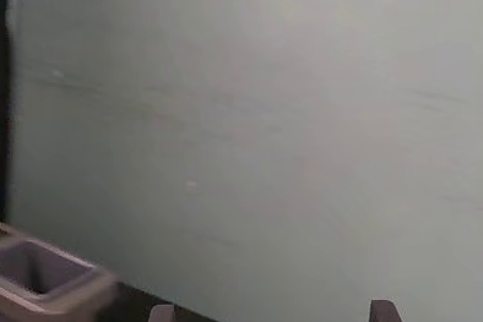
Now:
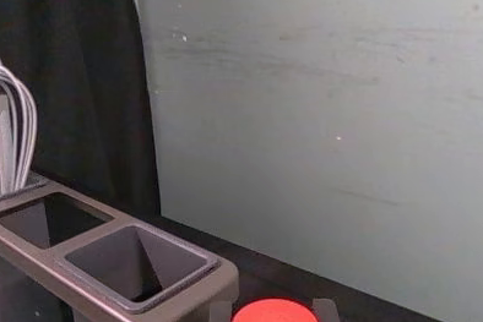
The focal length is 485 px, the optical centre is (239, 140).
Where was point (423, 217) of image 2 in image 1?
[254, 256]
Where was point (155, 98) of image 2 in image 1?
[16, 125]
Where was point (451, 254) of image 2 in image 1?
[273, 288]
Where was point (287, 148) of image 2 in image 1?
[143, 187]
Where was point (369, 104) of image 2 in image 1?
[219, 156]
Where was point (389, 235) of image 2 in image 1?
[224, 271]
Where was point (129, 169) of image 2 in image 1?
out of view
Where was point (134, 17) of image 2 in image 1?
[6, 44]
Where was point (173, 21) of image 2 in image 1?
[47, 55]
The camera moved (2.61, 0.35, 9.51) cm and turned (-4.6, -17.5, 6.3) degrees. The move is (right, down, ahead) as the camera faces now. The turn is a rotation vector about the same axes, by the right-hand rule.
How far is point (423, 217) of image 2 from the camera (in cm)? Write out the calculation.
Match in image 1: (254, 256)
Lens distortion: small
Without the rotation = (254, 256) rotated by (4.6, 17.5, -6.3) degrees = (418, 210)
Parallax in y = 210 - 217 = -7 px, too small to triangulate
Estimated depth ≈ 73.1 cm
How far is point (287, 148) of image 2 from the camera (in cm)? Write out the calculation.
Match in image 1: (143, 187)
Lens distortion: small
Without the rotation = (143, 187) rotated by (4.6, 17.5, -6.3) degrees = (296, 149)
Parallax in x = 296 - 287 = 9 px, too small to triangulate
Estimated depth ≈ 84.2 cm
